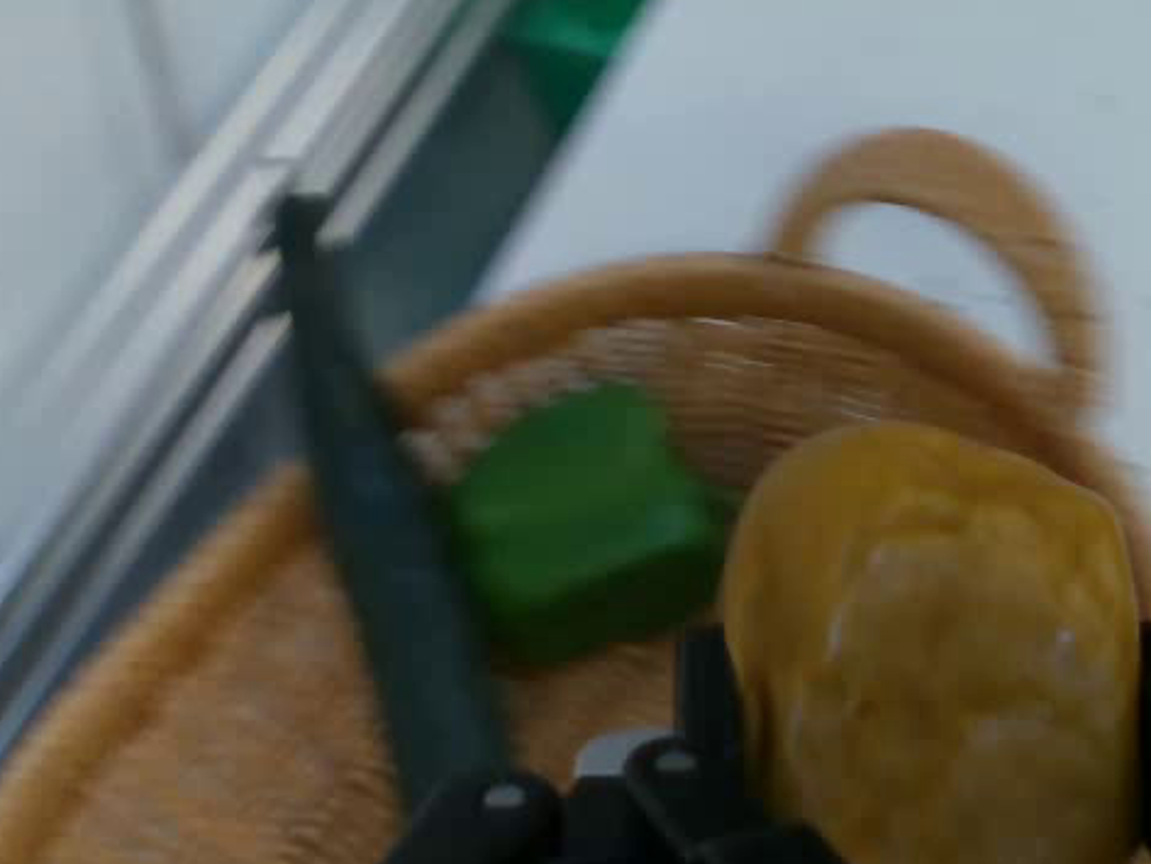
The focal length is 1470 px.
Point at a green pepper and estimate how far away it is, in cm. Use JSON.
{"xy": [574, 528], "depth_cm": 42.1}
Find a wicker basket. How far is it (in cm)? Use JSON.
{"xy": [137, 838], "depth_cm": 42.7}
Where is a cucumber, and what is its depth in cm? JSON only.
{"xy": [393, 591], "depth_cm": 40.4}
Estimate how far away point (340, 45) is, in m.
0.66
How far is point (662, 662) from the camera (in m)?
0.45
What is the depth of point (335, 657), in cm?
44.7
